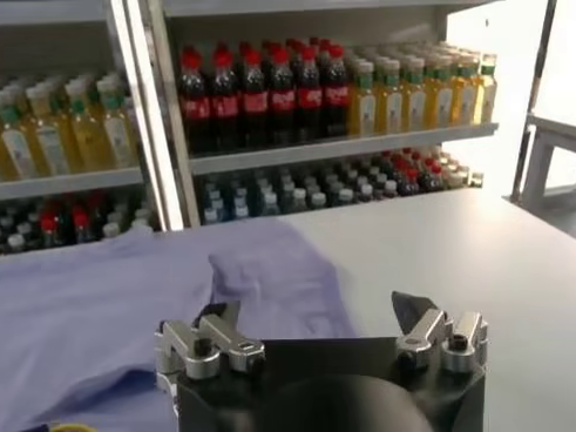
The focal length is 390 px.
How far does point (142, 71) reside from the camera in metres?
0.789

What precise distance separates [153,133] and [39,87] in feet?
1.016

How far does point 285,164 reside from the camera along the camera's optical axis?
1264mm

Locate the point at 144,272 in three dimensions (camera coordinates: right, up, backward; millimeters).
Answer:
(-147, -59, -408)

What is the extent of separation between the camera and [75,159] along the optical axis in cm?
94.9

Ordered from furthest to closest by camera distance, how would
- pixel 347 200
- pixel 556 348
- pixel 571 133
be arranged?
pixel 347 200 > pixel 571 133 > pixel 556 348

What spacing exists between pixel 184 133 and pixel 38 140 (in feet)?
1.068

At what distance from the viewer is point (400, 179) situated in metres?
1.127

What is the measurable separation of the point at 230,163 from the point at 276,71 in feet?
0.831

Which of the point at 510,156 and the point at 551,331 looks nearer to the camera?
the point at 551,331

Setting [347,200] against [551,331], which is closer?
[551,331]

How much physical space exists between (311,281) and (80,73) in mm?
1004

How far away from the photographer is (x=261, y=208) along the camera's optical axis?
42.67 inches

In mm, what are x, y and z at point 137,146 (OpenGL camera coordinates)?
(-320, 149, -850)

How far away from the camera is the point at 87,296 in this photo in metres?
0.380

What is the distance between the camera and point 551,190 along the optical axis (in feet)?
6.871

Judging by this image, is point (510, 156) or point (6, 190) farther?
point (510, 156)

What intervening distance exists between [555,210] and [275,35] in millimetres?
1873

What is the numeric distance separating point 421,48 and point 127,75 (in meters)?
0.833

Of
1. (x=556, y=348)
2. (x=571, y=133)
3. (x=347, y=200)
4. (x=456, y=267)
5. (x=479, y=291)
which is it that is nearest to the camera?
(x=556, y=348)

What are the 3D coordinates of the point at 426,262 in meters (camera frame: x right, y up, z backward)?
(0.142, -0.047, -0.390)

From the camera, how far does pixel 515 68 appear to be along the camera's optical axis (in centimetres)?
107.5

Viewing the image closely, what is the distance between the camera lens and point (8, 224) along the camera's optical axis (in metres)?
1.073
